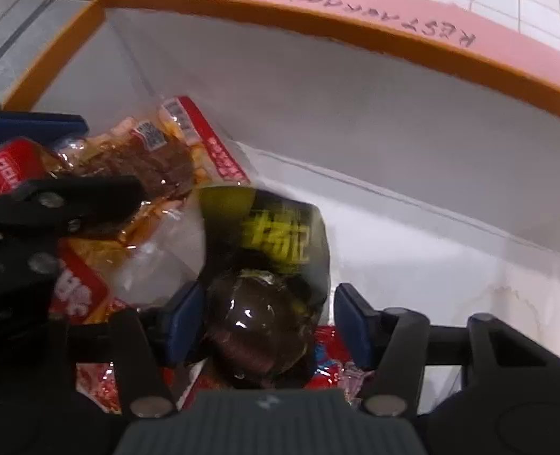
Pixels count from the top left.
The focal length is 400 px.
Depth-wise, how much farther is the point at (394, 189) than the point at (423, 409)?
The point at (394, 189) is more remote from the camera than the point at (423, 409) by 40 millimetres.

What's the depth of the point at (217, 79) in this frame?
The estimated depth of the point at (217, 79) from the camera is 190 millimetres.

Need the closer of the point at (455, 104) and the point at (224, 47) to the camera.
Checking the point at (455, 104) against the point at (224, 47), the one with less depth is the point at (455, 104).

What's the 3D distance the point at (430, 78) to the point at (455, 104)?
From the point at (430, 78) to the point at (455, 104) it is 15 millimetres.

